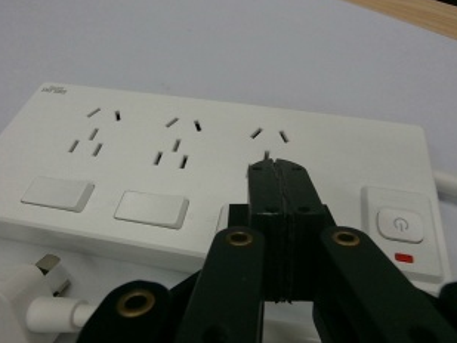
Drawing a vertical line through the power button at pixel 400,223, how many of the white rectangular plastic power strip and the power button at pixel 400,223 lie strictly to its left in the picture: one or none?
one
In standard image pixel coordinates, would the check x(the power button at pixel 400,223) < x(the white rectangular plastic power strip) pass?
no
